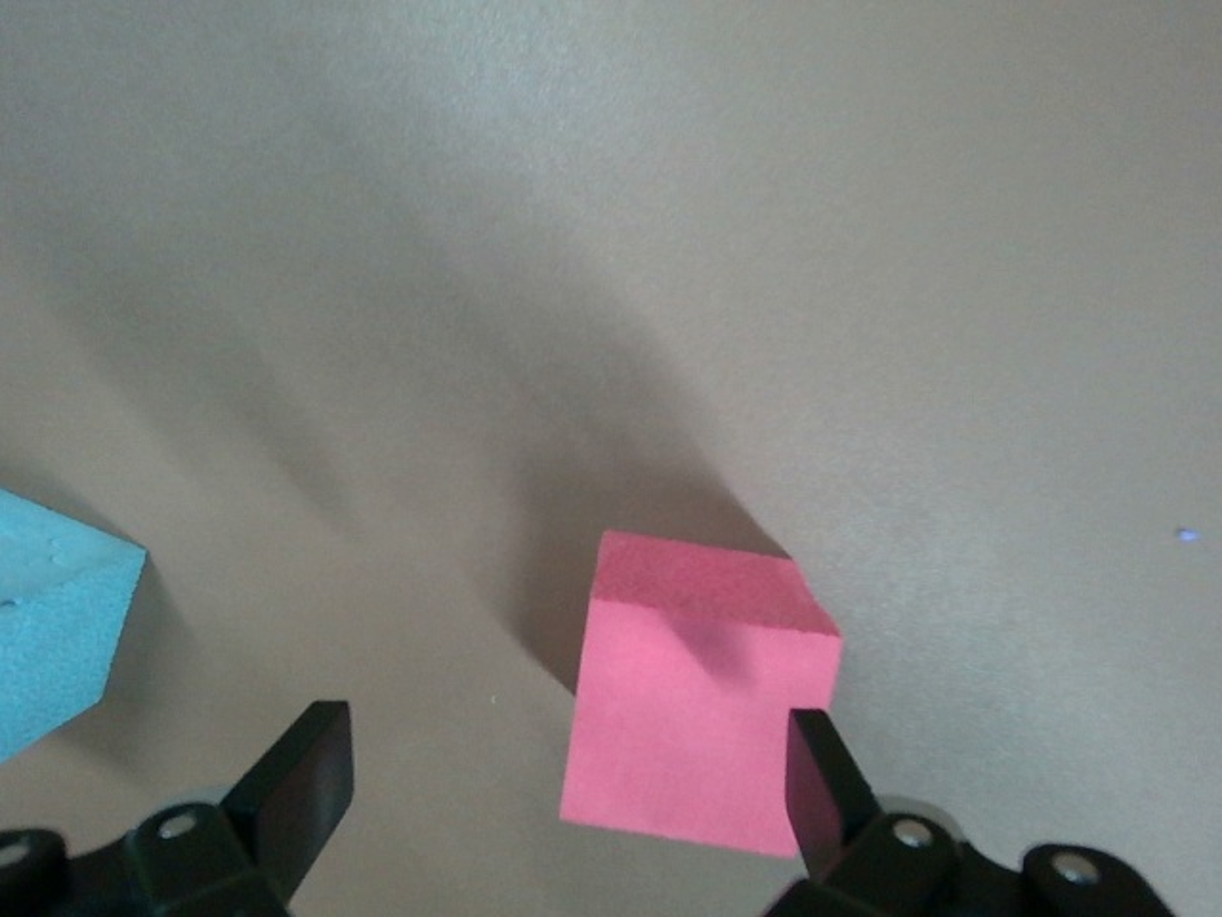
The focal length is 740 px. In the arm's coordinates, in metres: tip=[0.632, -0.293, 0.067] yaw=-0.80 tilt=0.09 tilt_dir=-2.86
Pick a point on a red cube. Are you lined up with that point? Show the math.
Red cube: pixel (695, 717)
Spot straight below the gripper: (575, 719)
Error right in the picture ≈ 0.028 m
Error up in the picture ≈ 0.000 m
Picture right, in the arm's axes = (cos(yaw), sin(yaw)) = (cos(-0.80), sin(-0.80)) = (0.697, -0.717)
Picture up, in the arm's axes = (-sin(yaw), cos(yaw)) = (0.717, 0.697)
Move = error right × picture right + error up × picture up = 0.028 × (0.697, -0.717) + 0.000 × (0.717, 0.697) = (0.020, -0.020) m
Target = tip + move = (0.632, -0.293) + (0.020, -0.020) = (0.652, -0.313) m
Length of the move = √(0.020² + (-0.020)²) = 0.028 m
Lined up (within 0.02 m)? 0.028 ≥ 0.02, so no
